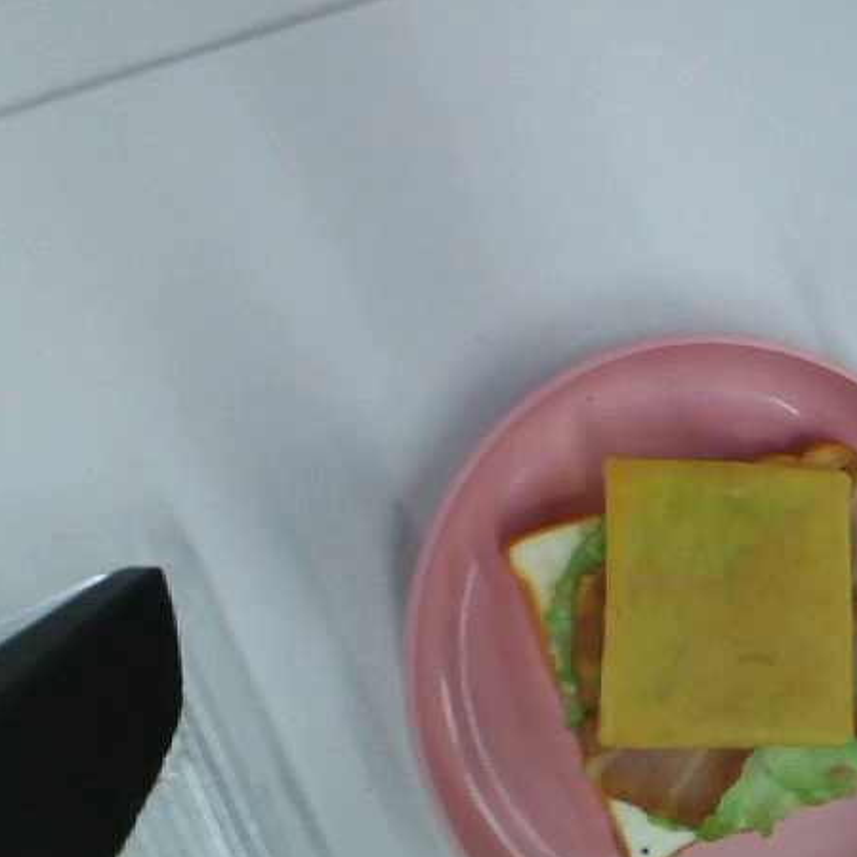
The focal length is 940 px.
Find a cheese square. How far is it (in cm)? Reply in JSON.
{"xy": [728, 617], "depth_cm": 29.6}
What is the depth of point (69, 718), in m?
0.094
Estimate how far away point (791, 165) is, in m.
0.362
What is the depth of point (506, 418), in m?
0.295
